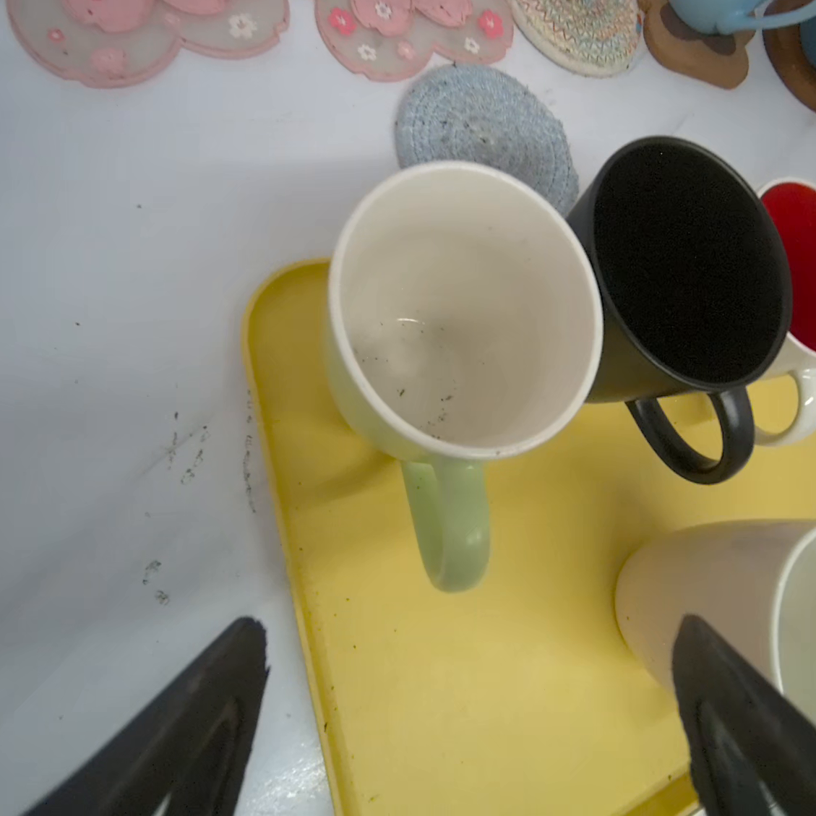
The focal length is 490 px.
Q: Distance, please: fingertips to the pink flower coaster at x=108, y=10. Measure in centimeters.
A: about 29.9cm
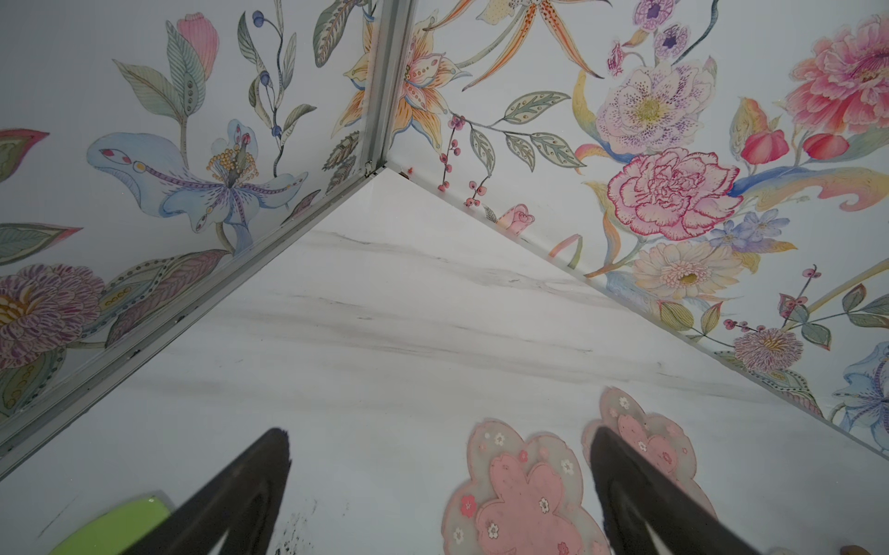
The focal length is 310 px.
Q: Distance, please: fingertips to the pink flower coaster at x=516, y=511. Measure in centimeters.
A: about 24.3cm
